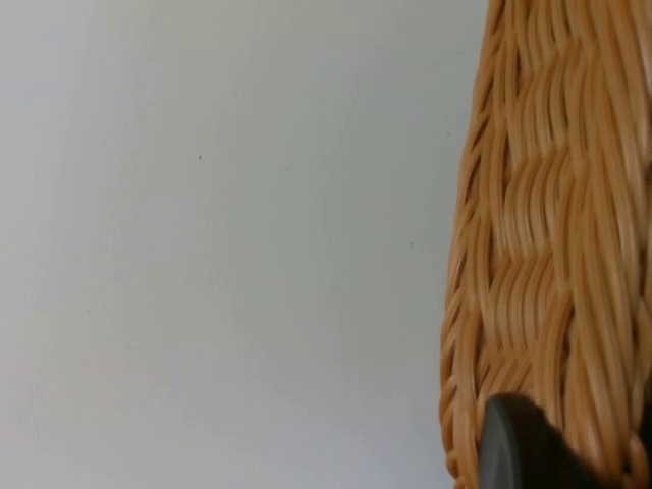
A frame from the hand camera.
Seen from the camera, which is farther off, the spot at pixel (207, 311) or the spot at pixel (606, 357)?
The spot at pixel (207, 311).
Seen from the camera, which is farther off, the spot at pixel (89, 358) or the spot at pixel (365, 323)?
The spot at pixel (365, 323).
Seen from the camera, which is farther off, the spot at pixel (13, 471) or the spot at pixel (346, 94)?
The spot at pixel (346, 94).
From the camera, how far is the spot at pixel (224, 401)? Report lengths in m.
Depth: 0.247 metres.
